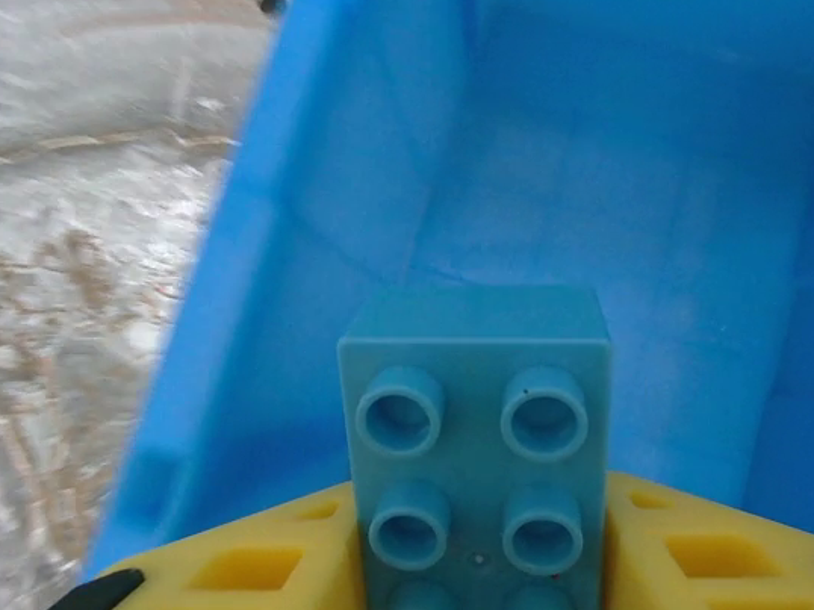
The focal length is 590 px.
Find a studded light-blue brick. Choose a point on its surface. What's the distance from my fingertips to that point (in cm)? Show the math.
Where the fingertips would meet: pixel (483, 504), depth ~ 9.3 cm
Studded light-blue brick: pixel (475, 418), depth ~ 7.0 cm
Ahead = object depth - fingertip depth = 7.0 - 9.3 = -2.3 cm
Right of the fingertips ~ -0.1 cm
Down from the fingertips ~ -1.9 cm
Distance = sqrt(ahead**2 + right**2 + down**2) = sqrt((-2.3)**2 + (-0.1)**2 + (-1.9)**2) = 3.0 cm
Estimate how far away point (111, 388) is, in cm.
19.9
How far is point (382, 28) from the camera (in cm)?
12.4
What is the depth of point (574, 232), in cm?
20.0
